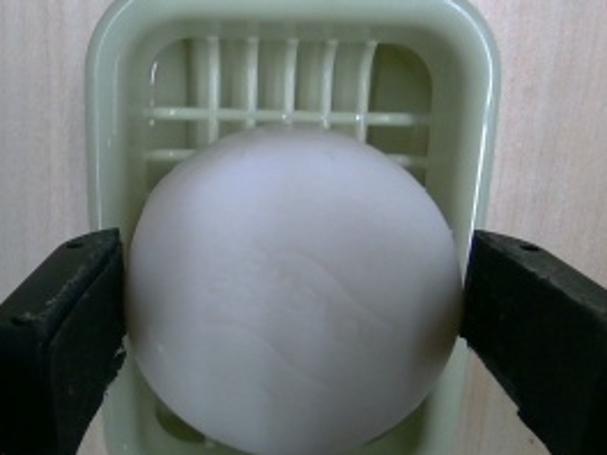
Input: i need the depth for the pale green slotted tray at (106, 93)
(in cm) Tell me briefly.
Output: Somewhere near 9.5cm.
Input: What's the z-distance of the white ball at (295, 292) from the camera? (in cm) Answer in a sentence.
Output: The white ball at (295, 292) sits about 7.1cm away.
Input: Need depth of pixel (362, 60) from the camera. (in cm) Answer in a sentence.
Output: It's roughly 11.5cm from the lens.
